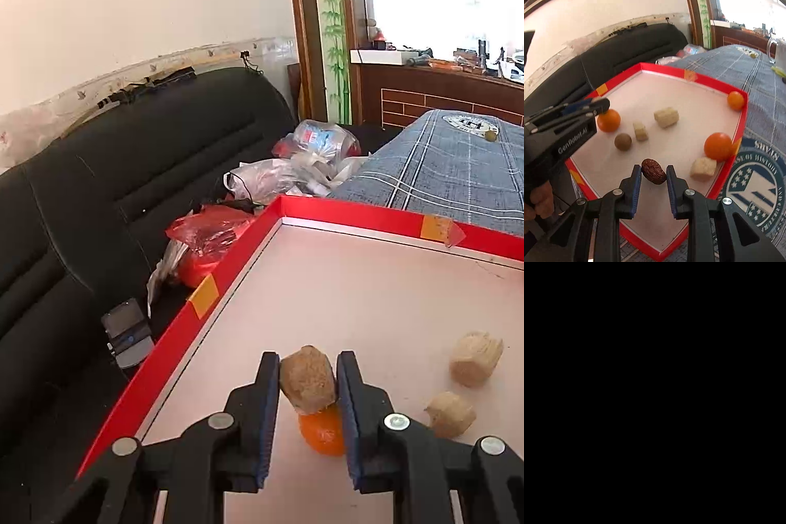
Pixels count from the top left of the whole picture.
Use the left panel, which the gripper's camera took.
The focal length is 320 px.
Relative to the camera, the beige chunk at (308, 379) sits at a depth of 10.6 cm.
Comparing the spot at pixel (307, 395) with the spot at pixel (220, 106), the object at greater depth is the spot at pixel (220, 106).
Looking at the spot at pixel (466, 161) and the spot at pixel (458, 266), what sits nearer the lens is the spot at pixel (458, 266).
